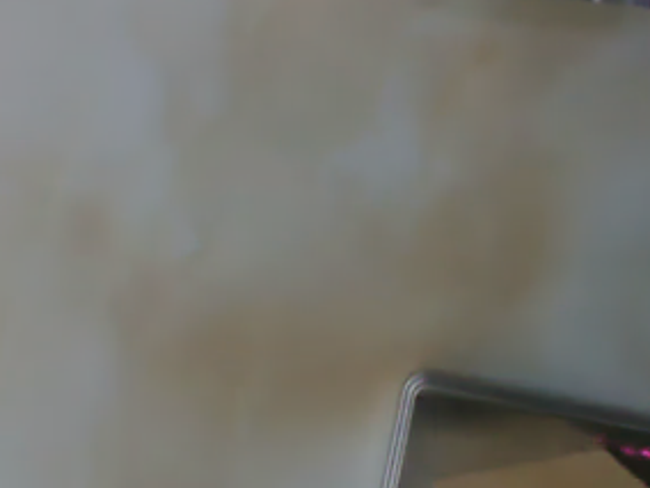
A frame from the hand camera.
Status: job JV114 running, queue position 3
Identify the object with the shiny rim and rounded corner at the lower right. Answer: It looks like a metal tray or a similar metal-rimmed object, only partly in view.
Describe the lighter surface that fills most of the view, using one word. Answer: Blotchy
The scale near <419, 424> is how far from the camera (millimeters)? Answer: Roughly 368 mm
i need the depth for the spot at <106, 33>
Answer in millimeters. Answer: Roughly 362 mm
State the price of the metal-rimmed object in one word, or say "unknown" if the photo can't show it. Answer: Unknown
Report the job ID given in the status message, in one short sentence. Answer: The job ID is JV114.
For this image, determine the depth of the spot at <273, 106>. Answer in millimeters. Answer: Roughly 366 mm
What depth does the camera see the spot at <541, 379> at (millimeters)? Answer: Roughly 377 mm
